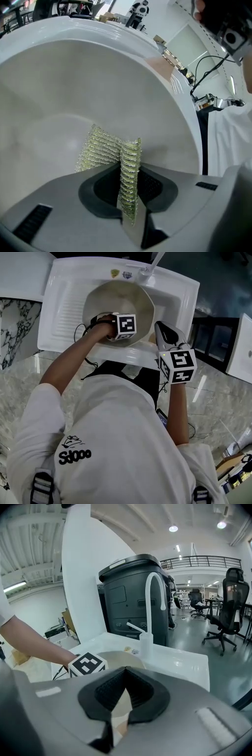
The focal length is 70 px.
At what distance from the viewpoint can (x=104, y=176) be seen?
0.064m

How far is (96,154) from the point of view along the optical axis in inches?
3.91

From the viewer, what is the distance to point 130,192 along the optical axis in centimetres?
7.7

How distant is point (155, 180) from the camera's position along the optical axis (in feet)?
0.198

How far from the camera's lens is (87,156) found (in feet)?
0.322

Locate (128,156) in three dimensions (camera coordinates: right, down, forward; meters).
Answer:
(0.003, 0.038, 0.087)

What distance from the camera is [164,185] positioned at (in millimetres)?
50

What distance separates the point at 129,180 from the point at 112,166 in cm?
2.8

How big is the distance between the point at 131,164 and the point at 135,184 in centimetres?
2.9

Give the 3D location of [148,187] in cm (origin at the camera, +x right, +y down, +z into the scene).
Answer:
(2.5, 7.2, 6.9)

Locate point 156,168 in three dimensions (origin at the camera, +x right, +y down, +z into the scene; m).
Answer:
(0.036, 0.051, 0.078)

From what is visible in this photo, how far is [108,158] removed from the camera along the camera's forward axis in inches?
3.87

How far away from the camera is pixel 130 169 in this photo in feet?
0.267

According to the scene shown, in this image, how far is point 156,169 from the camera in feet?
0.242
